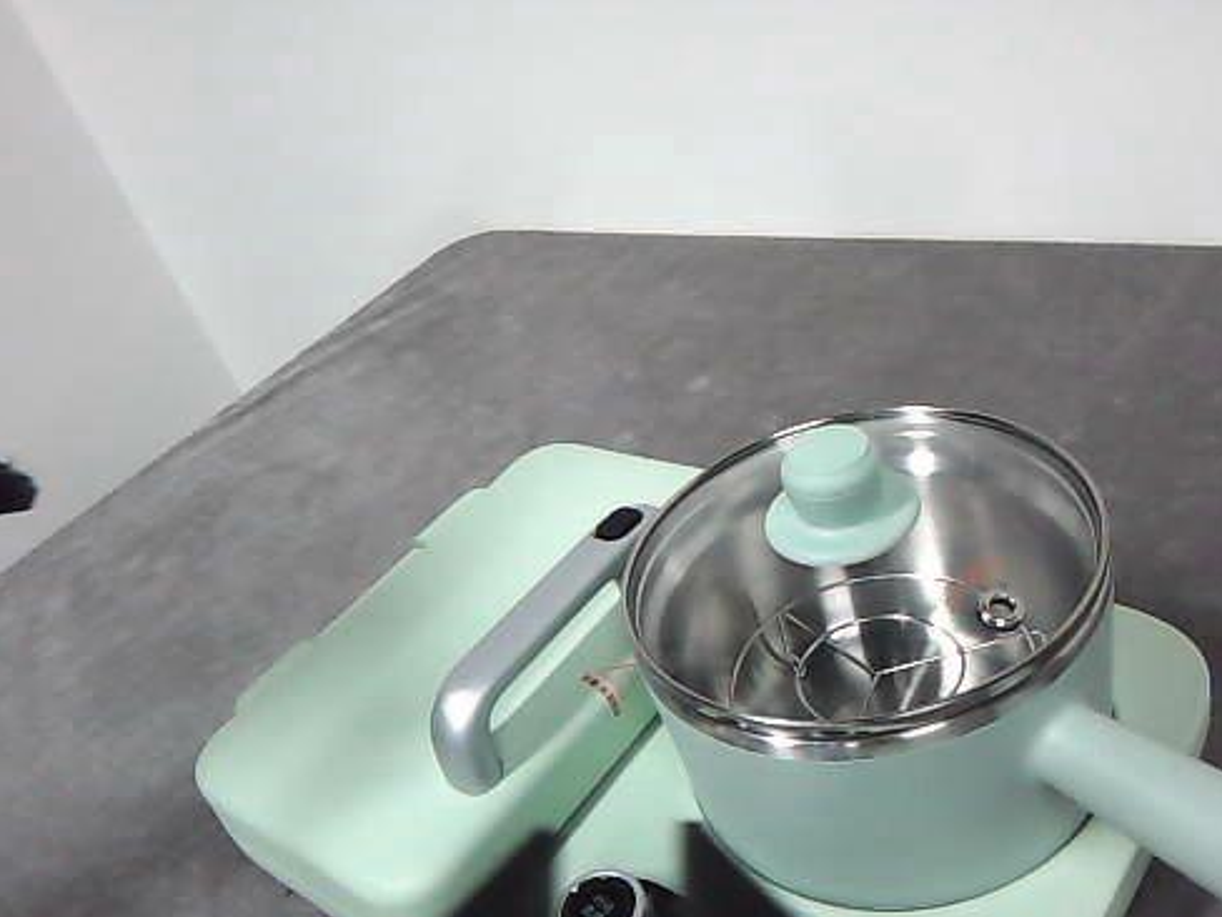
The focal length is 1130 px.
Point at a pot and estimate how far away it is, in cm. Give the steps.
Location: (870, 602)
Edge pixels: (891, 907), (929, 410)
Apparent size = sqrt((929 - 891)**2 + (907 - 410)**2) = 498 px
True size ~ 16.8 cm
Distance = focal length * true size / apparent size = 1130 * 16.8 / 498 = 38.1 cm
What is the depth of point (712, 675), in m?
0.38
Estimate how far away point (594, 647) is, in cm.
45.1
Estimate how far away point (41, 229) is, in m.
1.41
